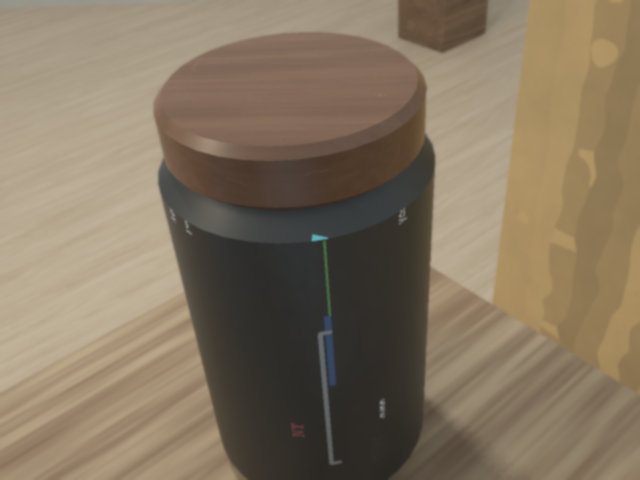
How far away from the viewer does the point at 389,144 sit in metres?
0.139

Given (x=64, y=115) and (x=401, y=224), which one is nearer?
(x=401, y=224)

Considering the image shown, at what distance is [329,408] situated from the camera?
0.174 meters

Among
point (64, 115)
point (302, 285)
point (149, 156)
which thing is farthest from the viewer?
point (64, 115)

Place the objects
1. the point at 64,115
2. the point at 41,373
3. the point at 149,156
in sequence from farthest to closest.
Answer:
the point at 64,115 > the point at 149,156 > the point at 41,373

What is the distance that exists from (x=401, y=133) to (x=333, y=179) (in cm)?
1.8

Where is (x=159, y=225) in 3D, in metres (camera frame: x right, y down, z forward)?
(-0.439, -0.040, 1.891)

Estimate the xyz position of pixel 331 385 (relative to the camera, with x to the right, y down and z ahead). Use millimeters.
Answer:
(3, 36, 169)

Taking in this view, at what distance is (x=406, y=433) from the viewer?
0.200 m

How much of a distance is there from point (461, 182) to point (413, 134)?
1.864 metres

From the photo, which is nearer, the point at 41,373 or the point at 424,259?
the point at 424,259

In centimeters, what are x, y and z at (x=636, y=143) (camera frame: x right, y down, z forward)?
(16.7, -5.1, 36.6)

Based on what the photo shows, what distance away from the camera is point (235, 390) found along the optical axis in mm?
179

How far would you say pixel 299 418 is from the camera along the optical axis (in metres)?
0.176

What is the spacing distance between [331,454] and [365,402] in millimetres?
20

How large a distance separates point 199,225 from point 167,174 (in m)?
0.020

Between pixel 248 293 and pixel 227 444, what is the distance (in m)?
0.074

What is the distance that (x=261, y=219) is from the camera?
14.2 cm

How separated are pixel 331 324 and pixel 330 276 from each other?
14 mm

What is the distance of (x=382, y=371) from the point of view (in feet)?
0.569

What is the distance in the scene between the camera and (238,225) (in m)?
0.143

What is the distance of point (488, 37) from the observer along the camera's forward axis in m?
2.764

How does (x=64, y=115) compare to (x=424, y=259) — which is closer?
(x=424, y=259)
